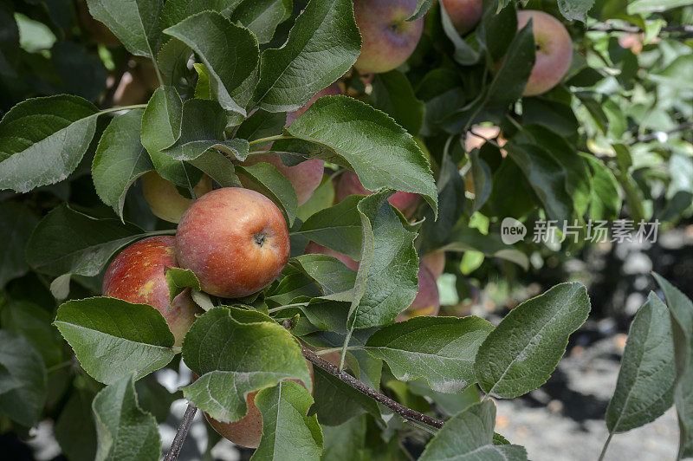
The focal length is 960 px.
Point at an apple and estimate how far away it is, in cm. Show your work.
Position in the image: (233, 242)
Opposite edges: (176, 231), (288, 252)
Span in the image = √((288 − 176)² + (252 − 231)²) = 114 px
Physical span ≈ 7.0 cm
Distance from the camera = focal length × physical span / span in the image = 960 × 7.0 / 114 = 58.9 cm
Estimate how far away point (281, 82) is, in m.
0.617
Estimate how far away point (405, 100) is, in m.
0.830
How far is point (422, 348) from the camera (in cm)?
61.7
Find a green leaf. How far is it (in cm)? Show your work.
Position in the image: (368, 145)
Opposite edges: (309, 108), (436, 190)
Span in the image = √((436 − 309)² + (190 − 108)²) = 151 px
Physical span ≈ 9.5 cm
Distance from the camera = focal length × physical span / span in the image = 960 × 9.5 / 151 = 60.4 cm
